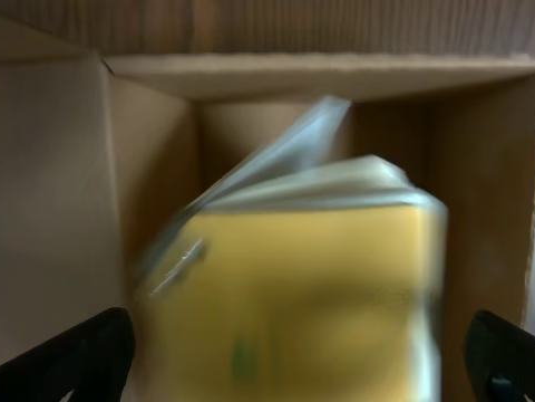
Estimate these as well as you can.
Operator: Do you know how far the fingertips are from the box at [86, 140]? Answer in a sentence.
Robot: The gap between the jaw tips and the box is about 3.3 inches.
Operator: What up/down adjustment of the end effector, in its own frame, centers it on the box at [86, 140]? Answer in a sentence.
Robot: The up/down offset of the box at [86, 140] from the tool axis, in the tool frame, is 1.6 inches up.
